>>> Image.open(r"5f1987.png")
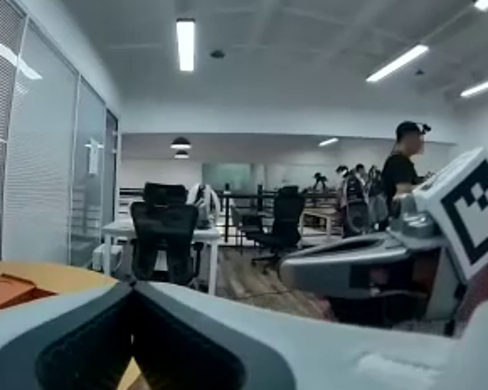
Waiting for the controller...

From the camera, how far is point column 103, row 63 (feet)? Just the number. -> 9.5
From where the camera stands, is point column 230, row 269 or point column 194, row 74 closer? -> point column 230, row 269
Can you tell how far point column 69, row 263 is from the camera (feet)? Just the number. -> 7.3
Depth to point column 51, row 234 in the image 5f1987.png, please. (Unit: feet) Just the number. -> 5.9
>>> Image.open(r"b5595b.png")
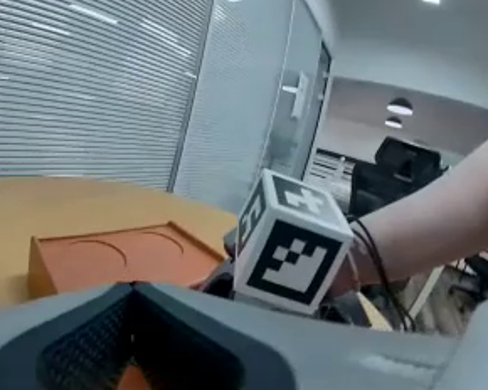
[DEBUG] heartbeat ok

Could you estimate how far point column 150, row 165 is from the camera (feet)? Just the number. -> 3.8
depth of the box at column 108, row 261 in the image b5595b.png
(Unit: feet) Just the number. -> 0.9
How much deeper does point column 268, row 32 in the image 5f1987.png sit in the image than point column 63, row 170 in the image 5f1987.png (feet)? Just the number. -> 6.4
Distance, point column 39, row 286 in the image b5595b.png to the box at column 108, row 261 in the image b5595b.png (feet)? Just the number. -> 0.3
